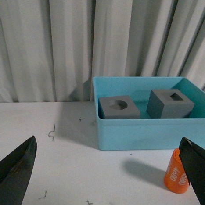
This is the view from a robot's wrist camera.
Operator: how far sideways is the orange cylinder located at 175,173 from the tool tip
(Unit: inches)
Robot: From here, 6.1in right.
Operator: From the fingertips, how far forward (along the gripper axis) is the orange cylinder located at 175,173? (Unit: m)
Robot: The orange cylinder located at 175,173 is 0.135m ahead.
